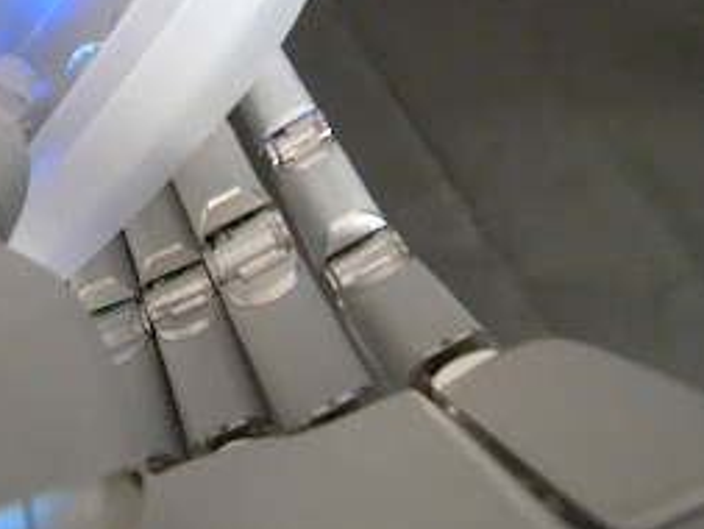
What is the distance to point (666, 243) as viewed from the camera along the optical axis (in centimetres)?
44.1

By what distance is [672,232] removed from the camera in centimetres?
44.0

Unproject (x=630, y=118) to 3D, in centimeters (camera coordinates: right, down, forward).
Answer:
(15.2, -7.9, 44.1)

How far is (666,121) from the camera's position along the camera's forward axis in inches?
17.17

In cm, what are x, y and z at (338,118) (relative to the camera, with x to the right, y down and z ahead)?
(-1.5, -10.2, 49.4)

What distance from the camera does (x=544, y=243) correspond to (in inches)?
18.12

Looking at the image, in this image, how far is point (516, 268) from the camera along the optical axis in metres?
0.467

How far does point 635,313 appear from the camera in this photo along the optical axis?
45.0 cm

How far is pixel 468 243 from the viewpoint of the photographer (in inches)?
18.69

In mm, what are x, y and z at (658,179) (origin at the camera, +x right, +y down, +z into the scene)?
(166, -45, 440)

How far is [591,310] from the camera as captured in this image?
456mm

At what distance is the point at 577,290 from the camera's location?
18.03 inches
